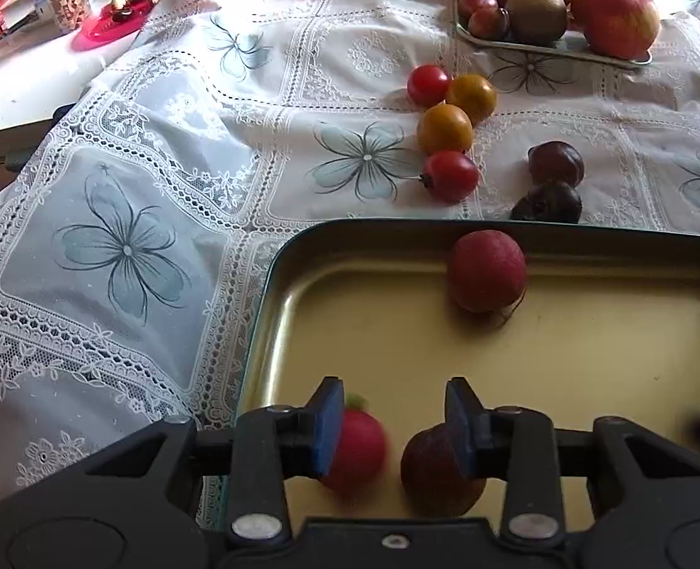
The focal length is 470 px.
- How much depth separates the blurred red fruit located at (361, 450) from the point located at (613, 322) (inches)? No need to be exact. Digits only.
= 2
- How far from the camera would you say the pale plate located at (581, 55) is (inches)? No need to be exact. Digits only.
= 13
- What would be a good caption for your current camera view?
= Gripper over a tray of round produce
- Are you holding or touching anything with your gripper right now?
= My gripper is open with round reddish items near its fingers, but I can't tell for sure whether it is touching them.
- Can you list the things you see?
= I see a gold-coloured tray with round reddish produce in it, small red, orange and dark fruits on a floral lace-patterned tablecloth, another tray of fruit, and a pink dish.
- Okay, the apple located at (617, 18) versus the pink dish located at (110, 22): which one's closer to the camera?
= apple
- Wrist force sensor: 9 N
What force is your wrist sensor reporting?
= 9 N
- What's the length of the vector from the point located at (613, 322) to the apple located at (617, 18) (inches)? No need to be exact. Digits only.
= 10
